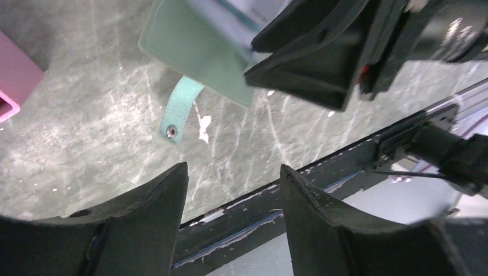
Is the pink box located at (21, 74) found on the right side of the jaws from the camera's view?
no
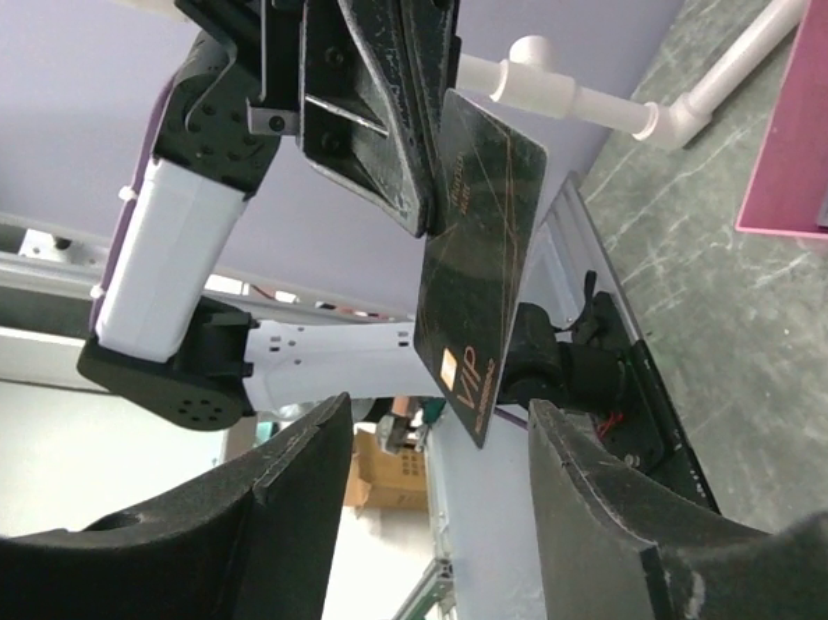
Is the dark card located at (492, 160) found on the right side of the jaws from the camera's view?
yes
